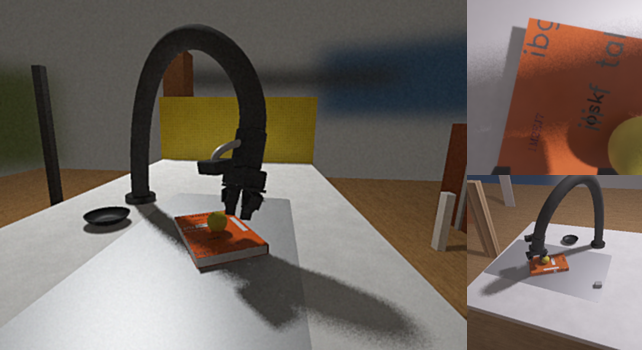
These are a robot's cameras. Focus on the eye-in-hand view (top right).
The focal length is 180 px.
| farther from camera (point (513, 62) vs point (560, 99)) | point (513, 62) |
| further back: point (598, 16) or point (602, 63) | point (598, 16) |
| the book at (584, 112) depth (from camera) (centimeters) | 13.4 |
| est. distance the book at (584, 112) to point (551, 143) (centimeters) | 3.3 |
| point (612, 49) camera distance (centimeters) | 13.5 |
| point (568, 58) range from camera (centimeters) | 13.5 |
